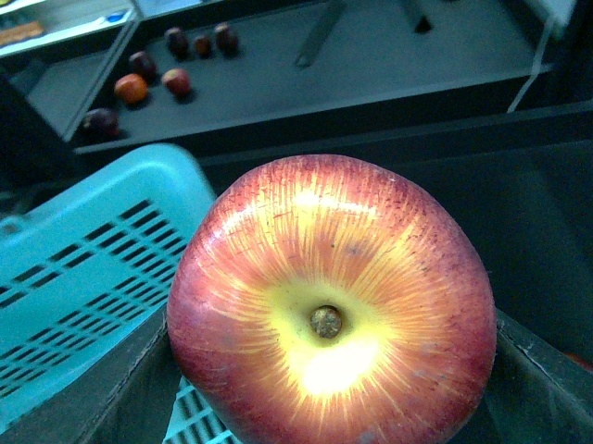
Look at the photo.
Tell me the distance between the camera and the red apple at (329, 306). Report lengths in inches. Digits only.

3.0

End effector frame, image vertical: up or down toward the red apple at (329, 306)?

up

